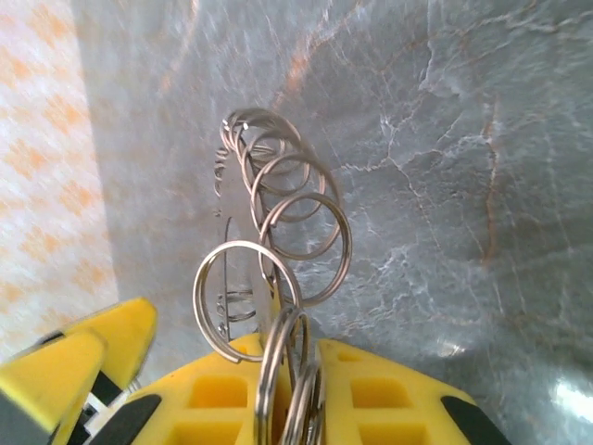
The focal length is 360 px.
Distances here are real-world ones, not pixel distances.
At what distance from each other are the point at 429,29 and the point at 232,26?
11.9 cm

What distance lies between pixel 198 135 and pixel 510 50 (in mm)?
192

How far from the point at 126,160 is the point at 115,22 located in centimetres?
14.2

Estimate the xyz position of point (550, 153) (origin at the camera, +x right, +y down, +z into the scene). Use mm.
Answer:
(57, -15, 81)

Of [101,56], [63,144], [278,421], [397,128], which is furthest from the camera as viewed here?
[63,144]

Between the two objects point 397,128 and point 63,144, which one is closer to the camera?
point 397,128

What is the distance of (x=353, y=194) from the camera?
0.133 metres

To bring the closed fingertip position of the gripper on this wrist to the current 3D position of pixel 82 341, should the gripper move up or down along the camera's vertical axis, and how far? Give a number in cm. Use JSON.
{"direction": "down", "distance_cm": 2.1}

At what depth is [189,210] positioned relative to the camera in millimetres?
273

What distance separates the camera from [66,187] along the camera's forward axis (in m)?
0.619

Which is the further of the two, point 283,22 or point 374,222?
point 283,22

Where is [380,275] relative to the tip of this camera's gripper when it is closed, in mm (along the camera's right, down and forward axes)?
(28, -15, 35)

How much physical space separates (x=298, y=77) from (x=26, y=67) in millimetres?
643

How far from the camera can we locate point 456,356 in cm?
10.9

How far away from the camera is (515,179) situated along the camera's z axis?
3.47 inches

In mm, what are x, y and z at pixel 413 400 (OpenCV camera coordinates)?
(20, 33, 65)

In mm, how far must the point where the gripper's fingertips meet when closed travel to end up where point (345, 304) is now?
56

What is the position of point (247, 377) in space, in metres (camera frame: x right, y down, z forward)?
(-0.010, 0.031, 0.070)

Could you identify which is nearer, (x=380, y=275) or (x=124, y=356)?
(x=380, y=275)

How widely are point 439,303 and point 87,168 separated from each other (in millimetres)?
682

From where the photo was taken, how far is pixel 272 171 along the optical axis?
6.70 inches

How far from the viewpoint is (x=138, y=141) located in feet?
1.183

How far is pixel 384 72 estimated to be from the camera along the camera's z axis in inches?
4.50

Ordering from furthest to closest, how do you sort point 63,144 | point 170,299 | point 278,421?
point 63,144, point 170,299, point 278,421

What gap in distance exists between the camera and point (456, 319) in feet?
0.351

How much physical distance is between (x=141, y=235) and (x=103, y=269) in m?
0.318

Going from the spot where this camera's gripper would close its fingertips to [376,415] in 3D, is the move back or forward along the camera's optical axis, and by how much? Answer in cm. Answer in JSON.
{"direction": "back", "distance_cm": 3.5}
